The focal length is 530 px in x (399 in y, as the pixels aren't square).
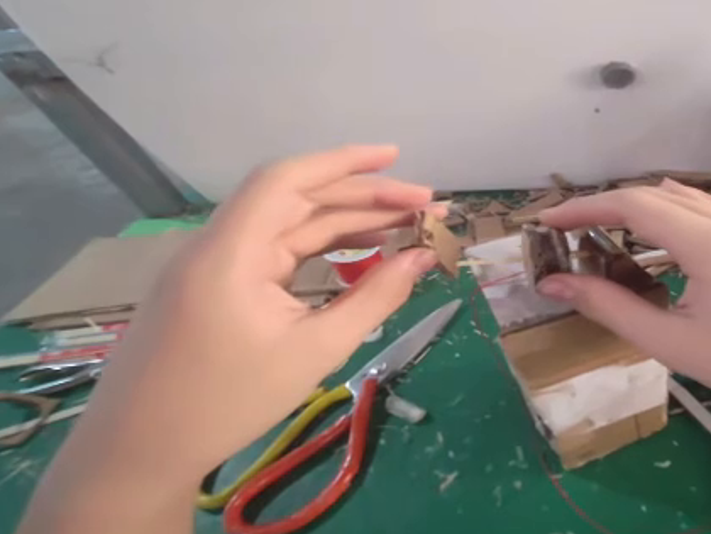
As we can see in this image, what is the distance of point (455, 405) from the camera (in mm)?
426

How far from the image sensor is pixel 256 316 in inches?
7.10

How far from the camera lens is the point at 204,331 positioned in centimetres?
17.8

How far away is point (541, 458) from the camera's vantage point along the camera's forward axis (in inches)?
14.27

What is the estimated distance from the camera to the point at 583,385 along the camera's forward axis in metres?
0.264

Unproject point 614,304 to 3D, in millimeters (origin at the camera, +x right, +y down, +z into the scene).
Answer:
(86, 20, 173)

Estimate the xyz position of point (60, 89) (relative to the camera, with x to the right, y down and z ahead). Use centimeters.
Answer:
(-28.7, -24.8, 67.2)

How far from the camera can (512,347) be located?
0.739ft

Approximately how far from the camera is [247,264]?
0.573ft

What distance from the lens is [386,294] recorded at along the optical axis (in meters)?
0.197

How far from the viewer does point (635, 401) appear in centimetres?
28.8
